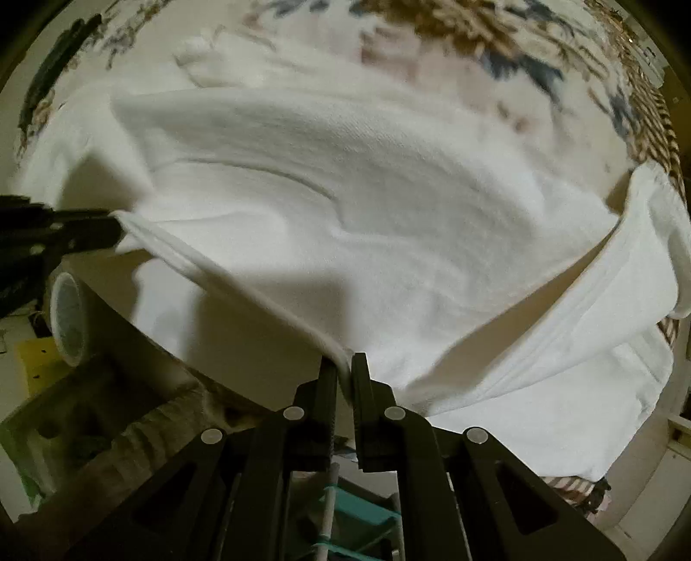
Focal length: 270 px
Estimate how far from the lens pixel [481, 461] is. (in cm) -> Approximately 4.5 cm
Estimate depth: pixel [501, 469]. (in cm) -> Approximately 4.4 cm
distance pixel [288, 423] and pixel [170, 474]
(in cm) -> Approximately 3.4 cm
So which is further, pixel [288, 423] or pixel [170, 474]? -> Pixel [288, 423]
